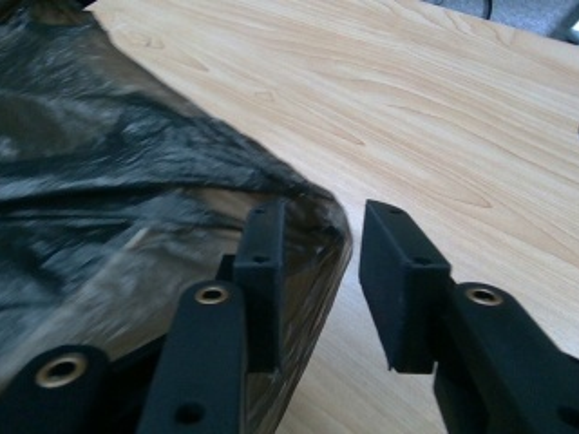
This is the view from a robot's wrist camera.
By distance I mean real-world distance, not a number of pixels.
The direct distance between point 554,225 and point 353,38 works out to 24.1 centimetres.
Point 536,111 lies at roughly 29.5 centimetres from the camera.
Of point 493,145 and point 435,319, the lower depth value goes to point 435,319.
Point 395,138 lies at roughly 29.9 centimetres from the camera.
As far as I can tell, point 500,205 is 25.6 centimetres from the camera.
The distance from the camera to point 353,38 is 37.4 centimetres.
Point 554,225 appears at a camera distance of 24.4 centimetres.
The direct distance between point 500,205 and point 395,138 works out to 8.8 centimetres.
